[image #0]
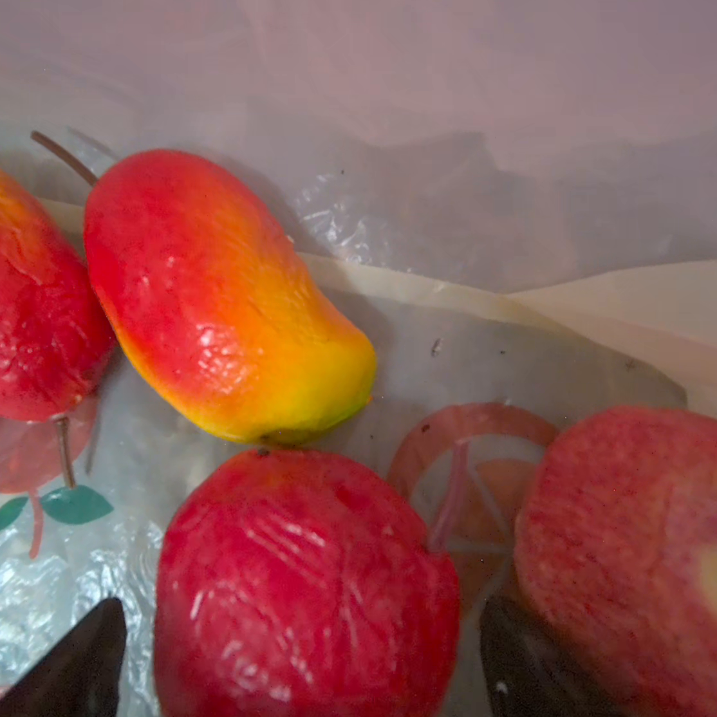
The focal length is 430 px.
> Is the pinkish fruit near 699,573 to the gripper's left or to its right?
Right
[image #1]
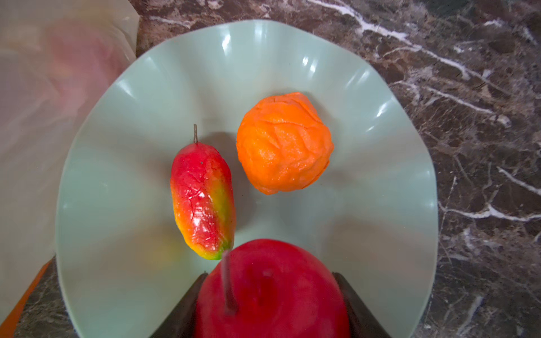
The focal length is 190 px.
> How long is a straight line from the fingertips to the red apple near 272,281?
3.0 cm
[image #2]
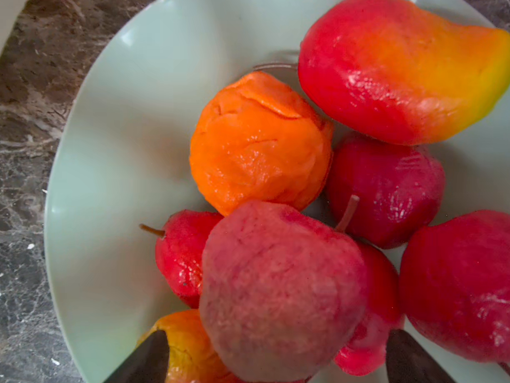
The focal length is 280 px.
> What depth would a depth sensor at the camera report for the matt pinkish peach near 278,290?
8.6 cm
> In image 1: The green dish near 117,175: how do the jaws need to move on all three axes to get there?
Left by 9.6 cm, then up by 3.3 cm, then forward by 4.3 cm
